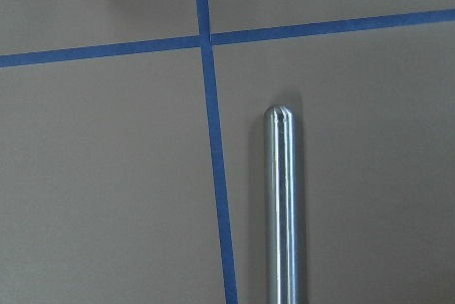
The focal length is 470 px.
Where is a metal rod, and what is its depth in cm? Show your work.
Pixel: (278, 118)
Edge pixels: (266, 221), (295, 220)
Span in pixels = √((295 - 266)² + (221 - 220)²) = 29 px
Actual span ≈ 2.3 cm
Depth = focal length · actual span / span in pixels = 470 · 2.3 / 29 = 37.3 cm
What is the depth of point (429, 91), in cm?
38.2
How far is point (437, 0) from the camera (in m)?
0.382
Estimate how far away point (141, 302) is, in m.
0.392
